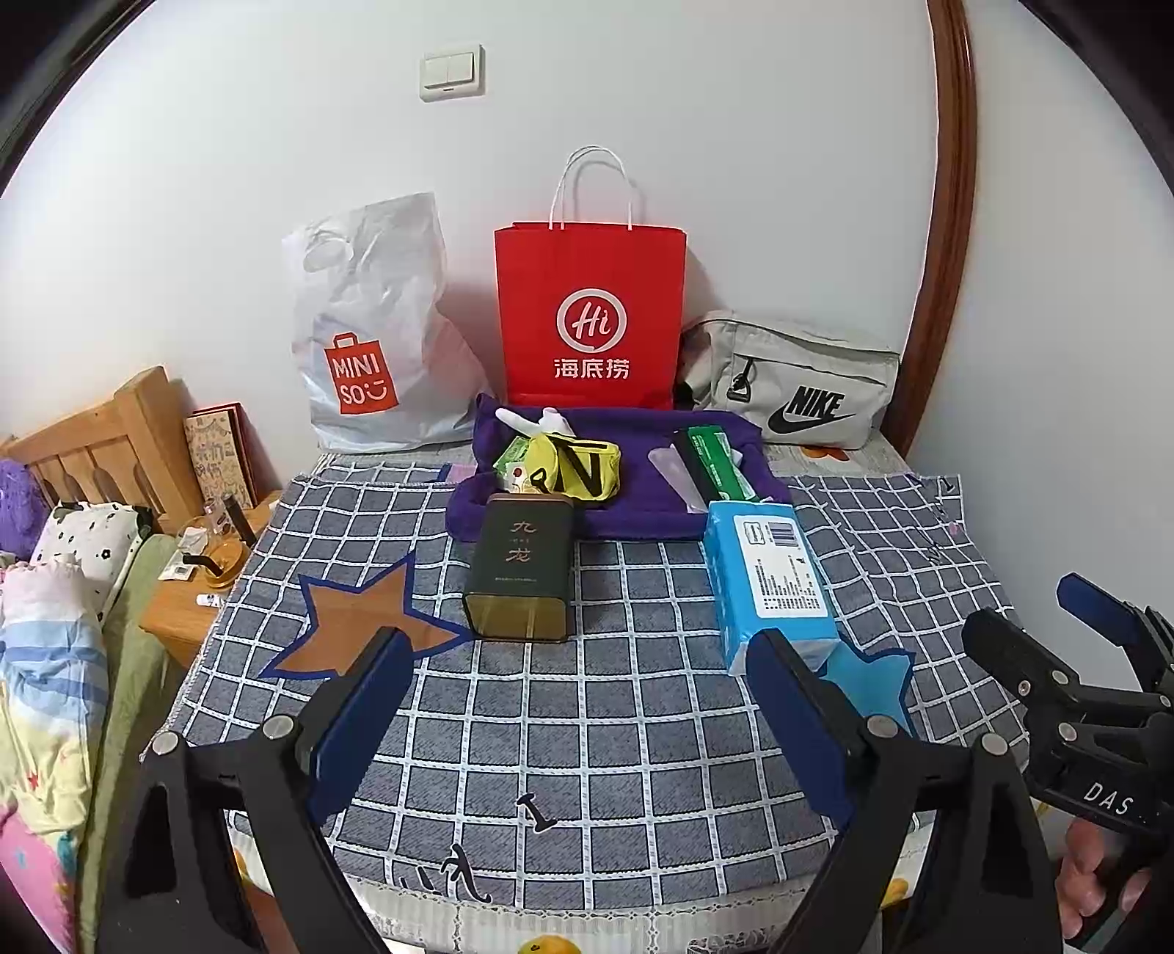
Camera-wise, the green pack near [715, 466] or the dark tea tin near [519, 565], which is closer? The dark tea tin.
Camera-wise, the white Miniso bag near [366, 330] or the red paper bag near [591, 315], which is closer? The white Miniso bag.
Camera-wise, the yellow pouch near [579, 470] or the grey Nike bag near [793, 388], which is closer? The yellow pouch.
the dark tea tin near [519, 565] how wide 3.1 inches.
